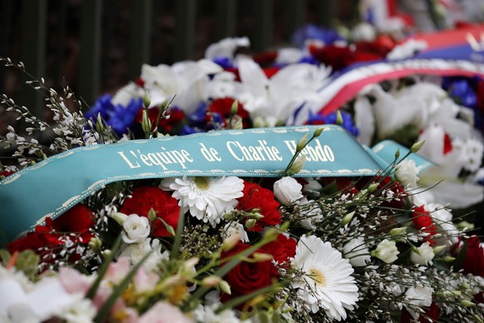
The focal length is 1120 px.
the white gerbera daisy located at x=324, y=278 longest dimension ... 0.10 metres
the blue flower located at x=115, y=113 width estimate ... 0.07 metres
nearest to cam (the white gerbera daisy located at x=324, y=278|the blue flower located at x=115, y=113) ... the white gerbera daisy
